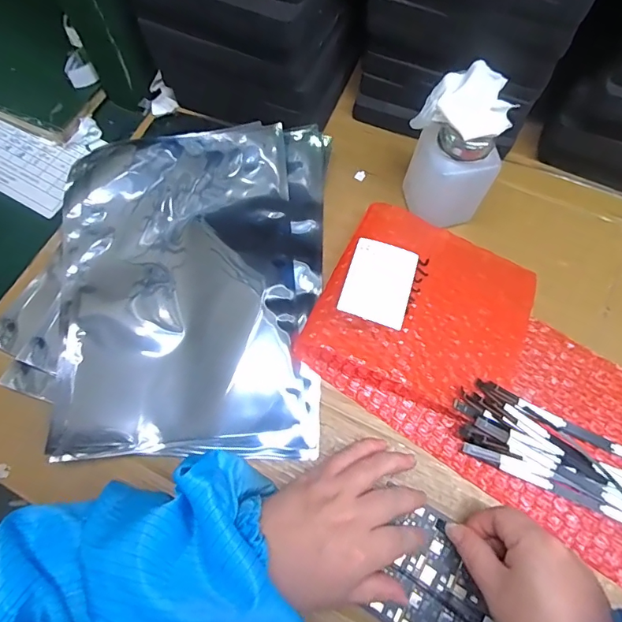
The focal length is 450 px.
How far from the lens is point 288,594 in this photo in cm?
26.8

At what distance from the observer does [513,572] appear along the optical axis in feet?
0.876

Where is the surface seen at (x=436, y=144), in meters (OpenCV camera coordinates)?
(0.095, -0.126, 0.338)

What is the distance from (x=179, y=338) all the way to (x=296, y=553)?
185mm

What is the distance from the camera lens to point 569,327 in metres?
0.376

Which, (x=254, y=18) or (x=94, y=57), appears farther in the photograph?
(x=94, y=57)

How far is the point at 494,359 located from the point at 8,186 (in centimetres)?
48.5

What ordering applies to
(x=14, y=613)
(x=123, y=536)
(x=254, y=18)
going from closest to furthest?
1. (x=14, y=613)
2. (x=123, y=536)
3. (x=254, y=18)

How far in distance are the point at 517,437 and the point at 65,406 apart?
339 mm

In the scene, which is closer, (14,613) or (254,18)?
(14,613)

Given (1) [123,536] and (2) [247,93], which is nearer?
(1) [123,536]

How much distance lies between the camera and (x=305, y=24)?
1.108 feet

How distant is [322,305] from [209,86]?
0.802ft

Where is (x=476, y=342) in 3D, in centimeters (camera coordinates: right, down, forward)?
(12.9, 2.4, 35.4)

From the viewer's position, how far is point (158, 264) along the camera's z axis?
389 millimetres

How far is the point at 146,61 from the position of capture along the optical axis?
1.416 ft

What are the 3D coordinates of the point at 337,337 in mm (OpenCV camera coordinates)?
(19, 19, 330)

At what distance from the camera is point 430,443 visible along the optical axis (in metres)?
0.345

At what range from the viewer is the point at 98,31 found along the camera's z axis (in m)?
0.381

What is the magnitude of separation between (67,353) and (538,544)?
1.158 feet

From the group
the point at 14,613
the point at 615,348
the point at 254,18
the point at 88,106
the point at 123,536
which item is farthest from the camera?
the point at 88,106

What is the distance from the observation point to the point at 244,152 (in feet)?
1.368

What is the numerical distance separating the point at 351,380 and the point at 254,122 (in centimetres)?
25.5
